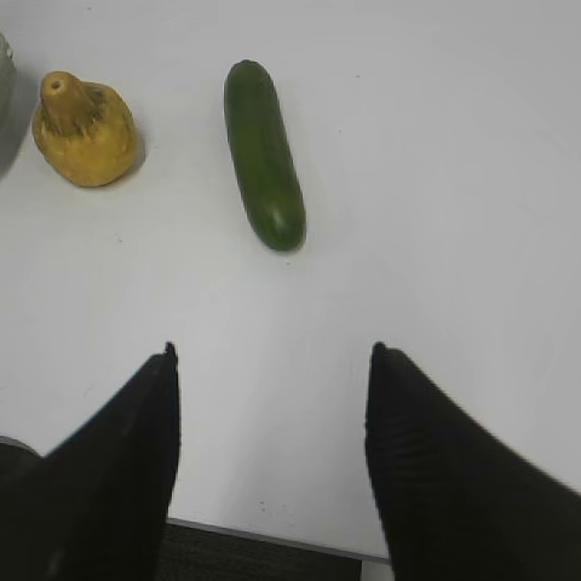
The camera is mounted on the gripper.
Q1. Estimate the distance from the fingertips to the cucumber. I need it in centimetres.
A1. approx. 27.6cm

